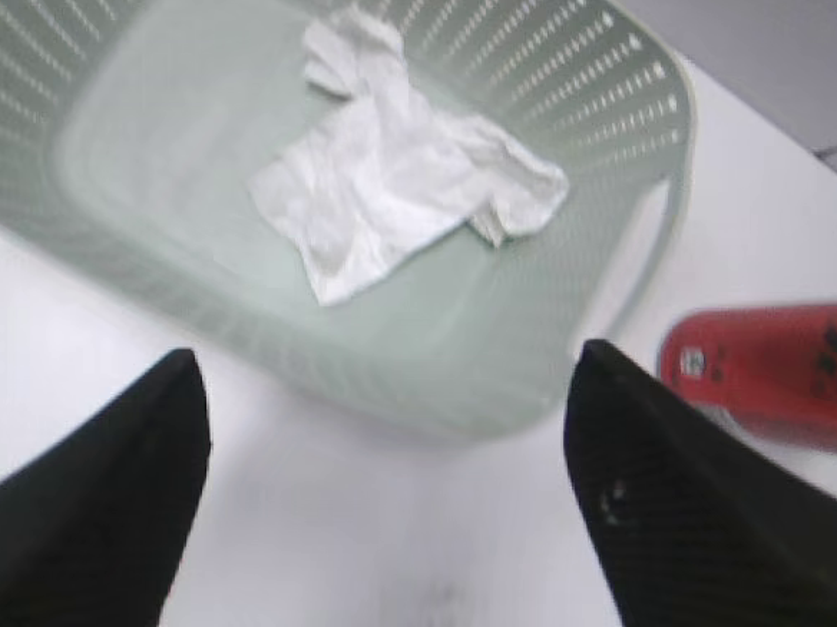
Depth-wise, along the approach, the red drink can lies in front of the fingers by 0.10 m.
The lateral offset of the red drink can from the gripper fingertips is 0.13 m right.
